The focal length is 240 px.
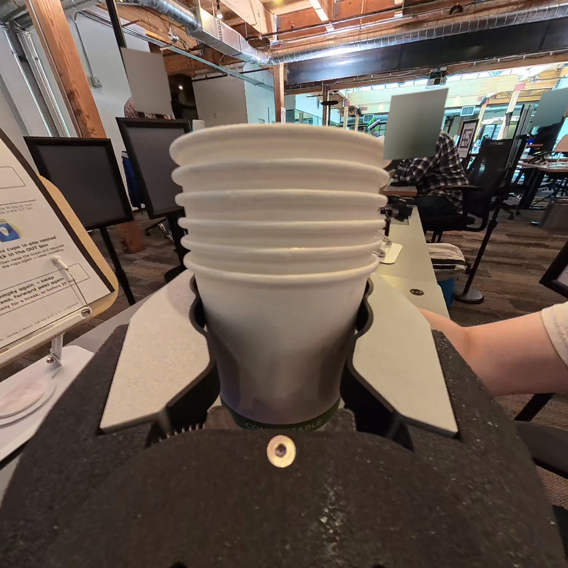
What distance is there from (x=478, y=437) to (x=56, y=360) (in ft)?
2.014

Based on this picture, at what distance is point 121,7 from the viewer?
3.669 m

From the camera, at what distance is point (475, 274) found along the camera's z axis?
7.112 ft

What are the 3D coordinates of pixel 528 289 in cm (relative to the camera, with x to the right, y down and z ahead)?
(198.7, 4.2, 193.9)

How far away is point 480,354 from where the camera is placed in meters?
0.336

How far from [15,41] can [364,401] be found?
5.362 m

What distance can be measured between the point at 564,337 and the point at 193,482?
42.4 cm

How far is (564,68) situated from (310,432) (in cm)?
808.9

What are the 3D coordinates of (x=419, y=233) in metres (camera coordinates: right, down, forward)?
(0.688, -0.257, 1.209)

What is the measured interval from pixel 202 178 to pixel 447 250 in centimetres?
187.0

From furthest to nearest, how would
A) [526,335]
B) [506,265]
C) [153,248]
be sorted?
[153,248] → [506,265] → [526,335]

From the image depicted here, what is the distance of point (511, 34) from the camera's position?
3.906 meters

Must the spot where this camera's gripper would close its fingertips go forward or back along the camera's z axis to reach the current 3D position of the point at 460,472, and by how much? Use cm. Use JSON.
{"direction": "back", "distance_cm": 9.4}

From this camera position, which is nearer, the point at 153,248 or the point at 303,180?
the point at 303,180

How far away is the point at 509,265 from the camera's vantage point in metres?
2.306

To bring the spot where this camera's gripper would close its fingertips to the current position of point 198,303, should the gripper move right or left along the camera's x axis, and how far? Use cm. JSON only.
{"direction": "left", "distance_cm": 3.4}

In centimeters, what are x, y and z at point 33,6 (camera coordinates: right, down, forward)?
(-195.1, -215.9, 185.5)

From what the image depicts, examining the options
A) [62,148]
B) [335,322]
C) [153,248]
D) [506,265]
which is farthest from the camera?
[153,248]

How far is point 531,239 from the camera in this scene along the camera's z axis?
9.449ft

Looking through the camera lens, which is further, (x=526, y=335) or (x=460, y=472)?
(x=526, y=335)

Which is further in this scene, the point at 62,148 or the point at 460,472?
the point at 62,148

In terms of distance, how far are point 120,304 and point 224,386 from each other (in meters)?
2.253

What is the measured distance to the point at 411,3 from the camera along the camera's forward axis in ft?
12.730

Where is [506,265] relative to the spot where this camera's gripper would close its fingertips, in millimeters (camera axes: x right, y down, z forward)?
(2159, -169, 2163)

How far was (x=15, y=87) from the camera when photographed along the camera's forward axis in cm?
271.7

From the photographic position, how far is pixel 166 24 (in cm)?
398.1

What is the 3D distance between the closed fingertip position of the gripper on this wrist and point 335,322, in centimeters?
6.3
